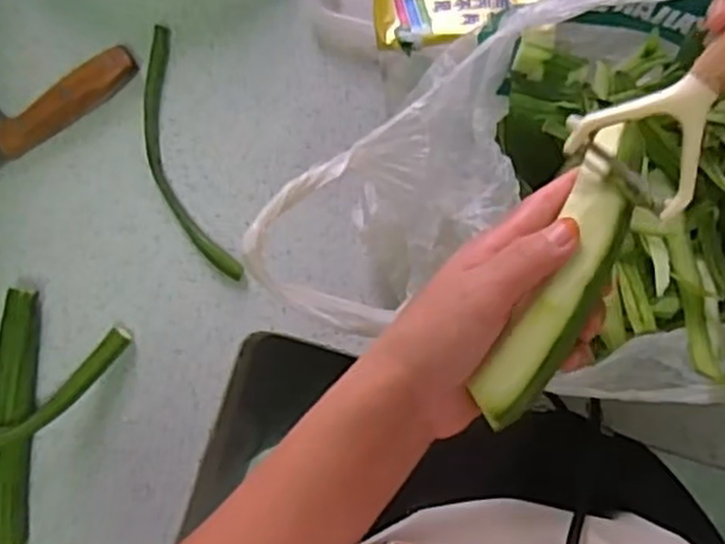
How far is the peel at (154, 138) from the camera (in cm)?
58.6
